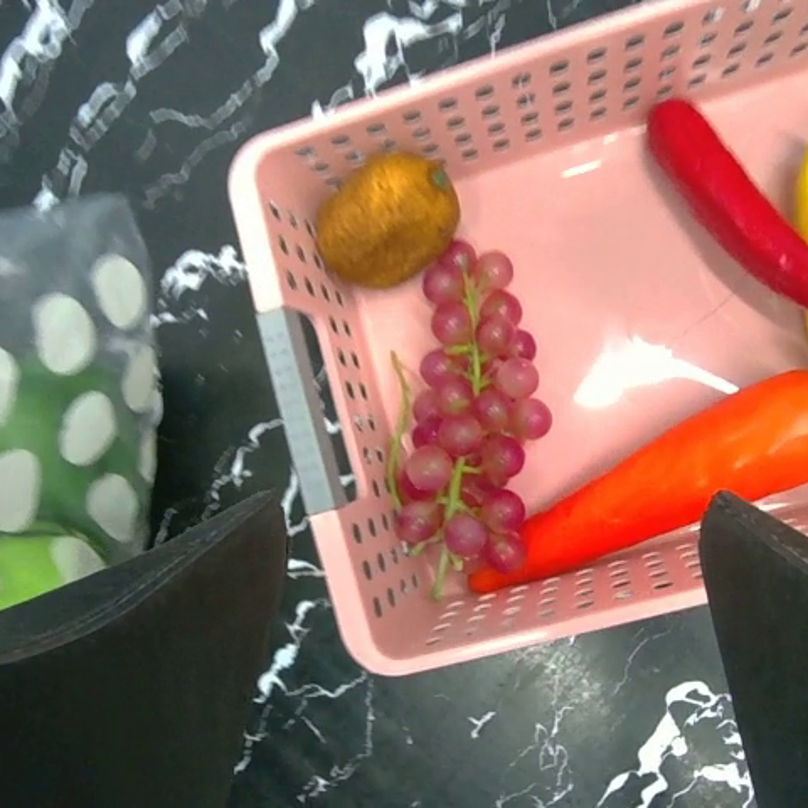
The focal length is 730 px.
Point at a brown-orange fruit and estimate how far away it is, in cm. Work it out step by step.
Pixel: (388, 219)
Opposite edges: (336, 274), (442, 168)
Size in the image = √((442 - 336)² + (274 - 168)²) = 150 px
Real size ≈ 6.4 cm
Depth = focal length × real size / size in the image = 730 × 6.4 / 150 = 31.1 cm
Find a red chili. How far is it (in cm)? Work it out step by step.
Pixel: (738, 204)
Opposite edges: (714, 236), (762, 194)
Size in the image = √((762 - 714)² + (236 - 194)²) = 64 px
Real size ≈ 2.4 cm
Depth = focal length × real size / size in the image = 730 × 2.4 / 64 = 27.4 cm
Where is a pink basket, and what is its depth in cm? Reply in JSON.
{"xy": [510, 95], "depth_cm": 28.4}
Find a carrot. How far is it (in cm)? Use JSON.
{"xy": [696, 472], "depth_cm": 29.2}
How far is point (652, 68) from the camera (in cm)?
29.3
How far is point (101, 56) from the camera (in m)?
0.378
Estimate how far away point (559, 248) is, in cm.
34.1
